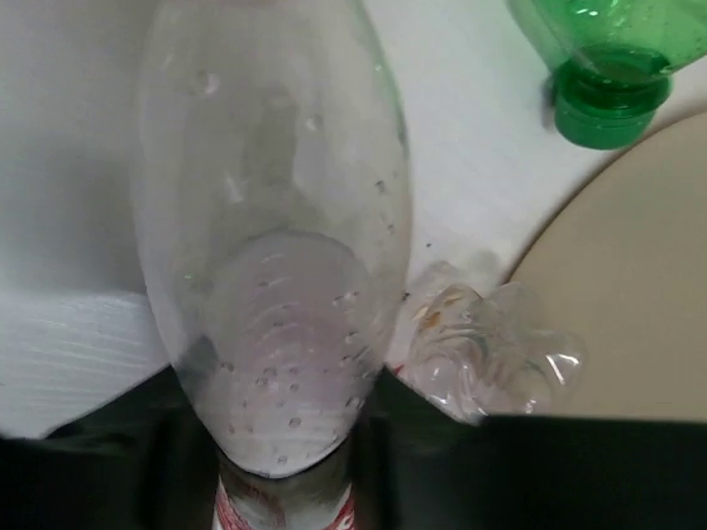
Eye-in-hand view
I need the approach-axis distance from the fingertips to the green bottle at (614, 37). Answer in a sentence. To be level with the green bottle at (614, 37), the gripper must still advance 0.051 metres.
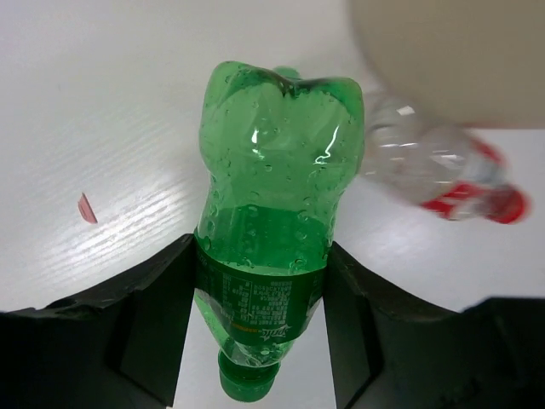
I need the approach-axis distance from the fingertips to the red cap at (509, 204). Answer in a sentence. To be level with the red cap at (509, 204), the gripper must still advance 0.084 metres.
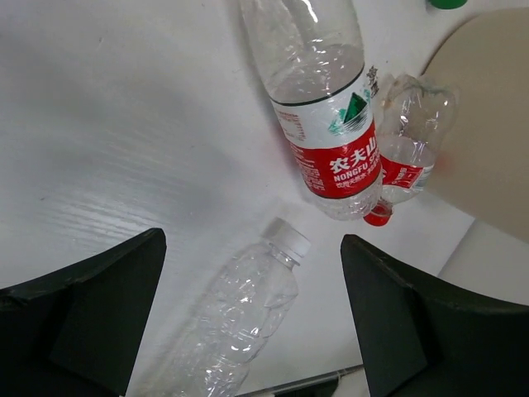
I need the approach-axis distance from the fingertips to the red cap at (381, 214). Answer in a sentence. To be level with the red cap at (381, 214), the gripper must still advance 0.133 metres.
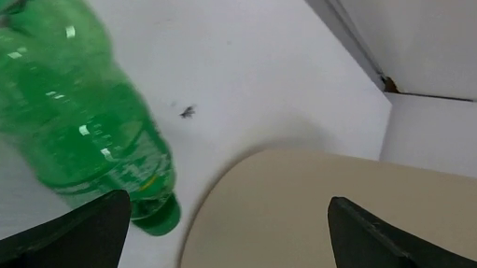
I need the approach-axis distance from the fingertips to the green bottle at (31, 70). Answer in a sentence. To be level with the green bottle at (31, 70), the gripper must still advance 0.018 metres.
